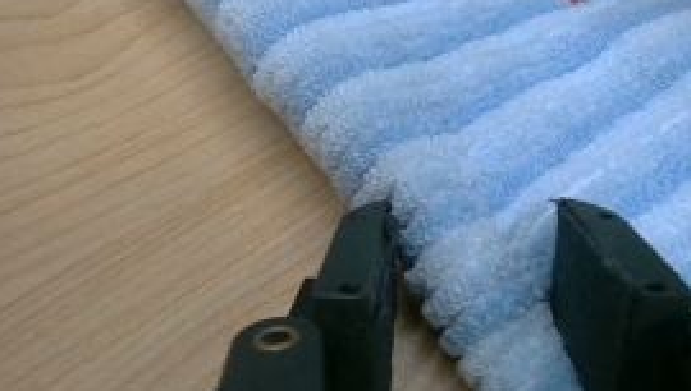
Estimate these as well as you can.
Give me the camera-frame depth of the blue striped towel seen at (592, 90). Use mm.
Depth: 109 mm.
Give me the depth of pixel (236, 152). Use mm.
Depth: 131 mm.
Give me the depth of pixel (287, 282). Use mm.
Depth: 113 mm.
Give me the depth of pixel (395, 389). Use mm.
Depth: 101 mm.
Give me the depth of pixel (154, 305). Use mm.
Depth: 111 mm.
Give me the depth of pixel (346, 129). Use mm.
Depth: 103 mm.
